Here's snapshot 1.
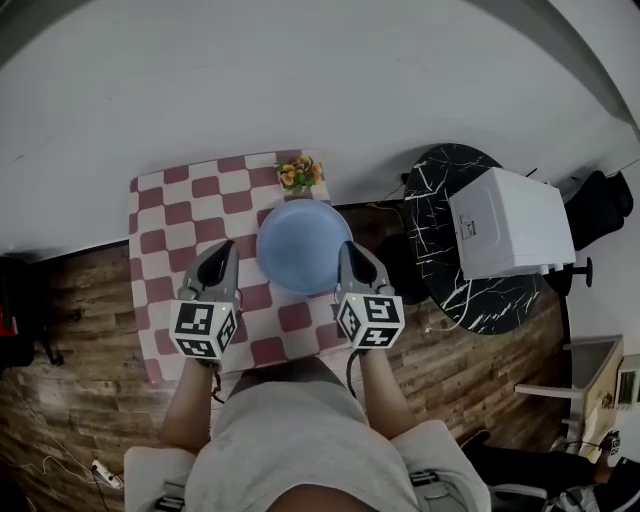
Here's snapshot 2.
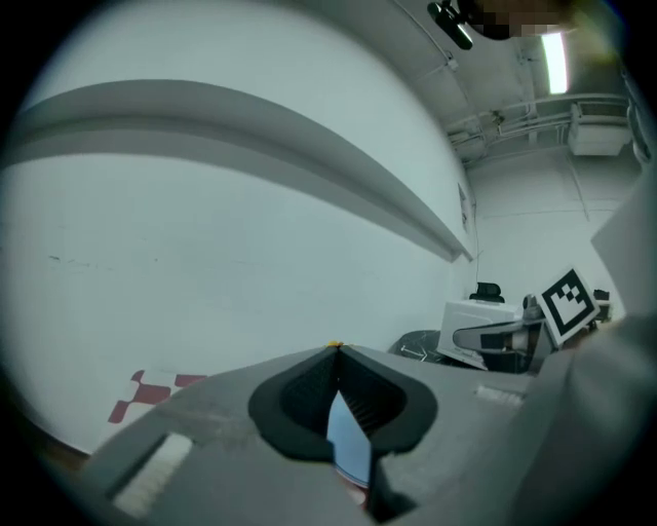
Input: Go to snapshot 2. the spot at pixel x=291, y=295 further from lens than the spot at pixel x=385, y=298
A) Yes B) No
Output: B) No
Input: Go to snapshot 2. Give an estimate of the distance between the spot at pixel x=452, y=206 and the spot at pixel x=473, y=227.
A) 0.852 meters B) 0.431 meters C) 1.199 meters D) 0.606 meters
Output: C) 1.199 meters
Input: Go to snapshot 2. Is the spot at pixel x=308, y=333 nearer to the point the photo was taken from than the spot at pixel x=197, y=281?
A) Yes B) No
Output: B) No
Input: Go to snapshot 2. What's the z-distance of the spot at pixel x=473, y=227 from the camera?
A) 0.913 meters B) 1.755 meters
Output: B) 1.755 meters
